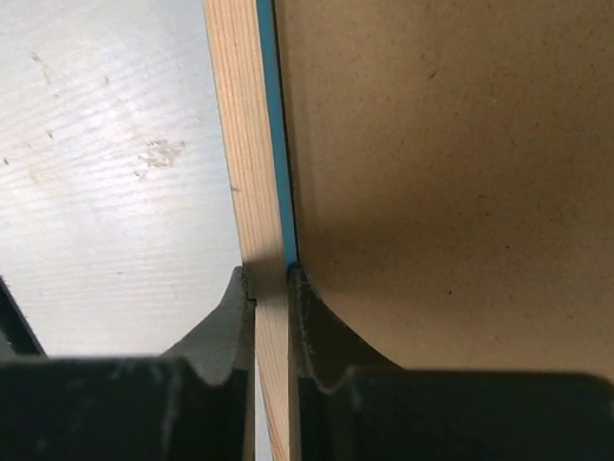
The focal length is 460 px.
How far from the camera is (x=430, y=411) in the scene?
33 millimetres

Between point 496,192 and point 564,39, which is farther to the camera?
point 496,192

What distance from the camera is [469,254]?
0.145m

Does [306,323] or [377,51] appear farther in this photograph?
[377,51]

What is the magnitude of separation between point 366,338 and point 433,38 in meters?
0.101

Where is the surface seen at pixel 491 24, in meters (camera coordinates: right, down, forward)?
(0.045, -0.050, 0.113)

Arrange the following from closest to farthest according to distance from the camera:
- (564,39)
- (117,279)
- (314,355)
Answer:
(314,355) < (564,39) < (117,279)

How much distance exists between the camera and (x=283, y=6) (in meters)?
0.120

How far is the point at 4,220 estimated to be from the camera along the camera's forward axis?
0.192 metres

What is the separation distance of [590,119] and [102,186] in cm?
15.7

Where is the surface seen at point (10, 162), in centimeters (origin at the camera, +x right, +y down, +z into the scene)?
(-11.9, -2.7, 17.6)

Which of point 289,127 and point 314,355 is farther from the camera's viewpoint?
point 289,127

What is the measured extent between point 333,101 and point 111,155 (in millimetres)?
84

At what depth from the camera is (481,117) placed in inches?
4.93

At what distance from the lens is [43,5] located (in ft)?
0.469

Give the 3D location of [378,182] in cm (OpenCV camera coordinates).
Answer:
(2.1, -1.4, 14.0)

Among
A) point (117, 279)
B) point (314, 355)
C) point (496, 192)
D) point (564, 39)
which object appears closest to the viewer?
point (314, 355)

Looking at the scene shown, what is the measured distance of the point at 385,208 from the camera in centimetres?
14.3

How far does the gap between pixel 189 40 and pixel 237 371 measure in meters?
0.104

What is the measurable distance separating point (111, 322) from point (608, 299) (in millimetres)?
188

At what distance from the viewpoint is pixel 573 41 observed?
4.38 inches

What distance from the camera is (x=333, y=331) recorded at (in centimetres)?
9.5

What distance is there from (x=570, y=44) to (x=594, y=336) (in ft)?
0.288
